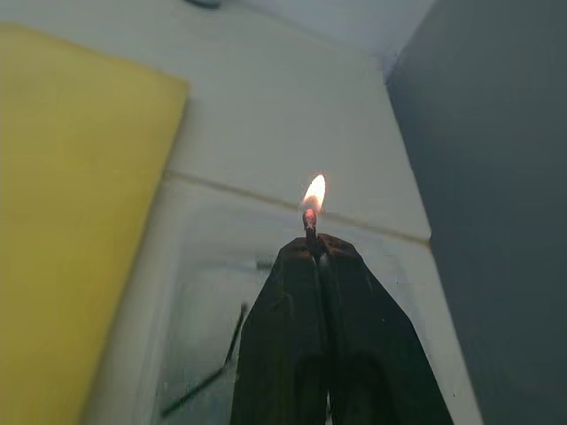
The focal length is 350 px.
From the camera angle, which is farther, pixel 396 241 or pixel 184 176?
pixel 396 241

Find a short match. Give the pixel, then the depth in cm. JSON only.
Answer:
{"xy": [310, 223], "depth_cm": 10.5}

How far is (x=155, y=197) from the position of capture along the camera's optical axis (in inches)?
9.73

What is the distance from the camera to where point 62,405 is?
0.511ft

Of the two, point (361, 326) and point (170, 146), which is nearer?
point (361, 326)

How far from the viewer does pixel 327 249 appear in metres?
0.083

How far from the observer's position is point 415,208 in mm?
388

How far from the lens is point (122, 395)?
170 mm

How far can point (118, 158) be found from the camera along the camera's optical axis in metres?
0.248

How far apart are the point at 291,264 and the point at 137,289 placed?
156 mm

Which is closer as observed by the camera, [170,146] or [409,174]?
[170,146]

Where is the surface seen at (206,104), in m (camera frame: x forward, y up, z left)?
(0.351, 0.107, 0.078)

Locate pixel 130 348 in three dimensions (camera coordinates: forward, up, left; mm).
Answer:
(183, -73, 82)

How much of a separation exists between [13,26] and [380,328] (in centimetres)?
39.8

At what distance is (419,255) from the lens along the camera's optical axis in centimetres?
33.9

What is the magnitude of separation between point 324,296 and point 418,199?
0.363 metres

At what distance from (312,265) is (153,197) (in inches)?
7.51

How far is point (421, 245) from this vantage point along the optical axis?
1.154ft
